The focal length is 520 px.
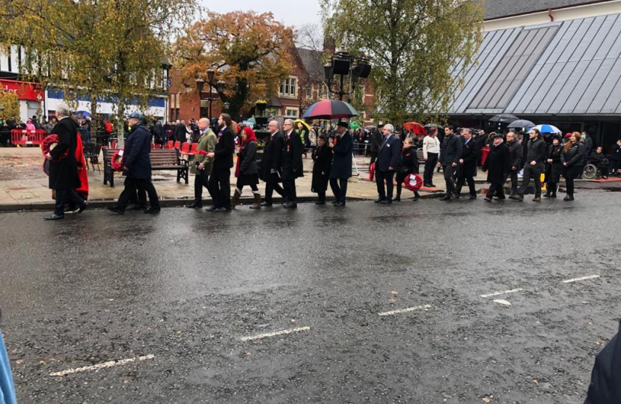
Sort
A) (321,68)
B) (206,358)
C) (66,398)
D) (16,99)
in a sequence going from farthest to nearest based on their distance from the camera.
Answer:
(321,68) → (16,99) → (206,358) → (66,398)

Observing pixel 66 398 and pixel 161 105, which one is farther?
pixel 161 105

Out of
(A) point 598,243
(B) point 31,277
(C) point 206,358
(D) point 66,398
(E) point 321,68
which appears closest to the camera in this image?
(D) point 66,398

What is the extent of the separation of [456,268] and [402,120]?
45.4 feet

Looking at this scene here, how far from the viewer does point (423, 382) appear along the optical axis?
3457 millimetres

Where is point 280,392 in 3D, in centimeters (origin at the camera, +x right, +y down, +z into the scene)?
(-19, 120, 327)

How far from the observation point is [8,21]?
14008 mm

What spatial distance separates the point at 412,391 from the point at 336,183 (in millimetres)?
8900

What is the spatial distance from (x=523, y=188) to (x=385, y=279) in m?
9.35

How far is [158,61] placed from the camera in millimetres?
14812

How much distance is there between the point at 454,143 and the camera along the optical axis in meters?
13.4

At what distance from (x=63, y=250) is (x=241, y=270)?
2.49m

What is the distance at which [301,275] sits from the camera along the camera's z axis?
230 inches

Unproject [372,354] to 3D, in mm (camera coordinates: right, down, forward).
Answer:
(465, 1133, 3861)

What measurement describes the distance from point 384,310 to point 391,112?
15080mm

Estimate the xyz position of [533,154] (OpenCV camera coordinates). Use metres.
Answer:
(5.70, -1.22, 13.28)

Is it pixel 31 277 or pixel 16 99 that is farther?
pixel 16 99

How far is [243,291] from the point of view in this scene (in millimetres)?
5242

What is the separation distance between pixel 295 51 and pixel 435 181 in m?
51.9

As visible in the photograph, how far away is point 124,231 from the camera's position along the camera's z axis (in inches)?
316

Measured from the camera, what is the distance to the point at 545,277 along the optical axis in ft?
20.1

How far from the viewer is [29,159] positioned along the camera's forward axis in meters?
19.8
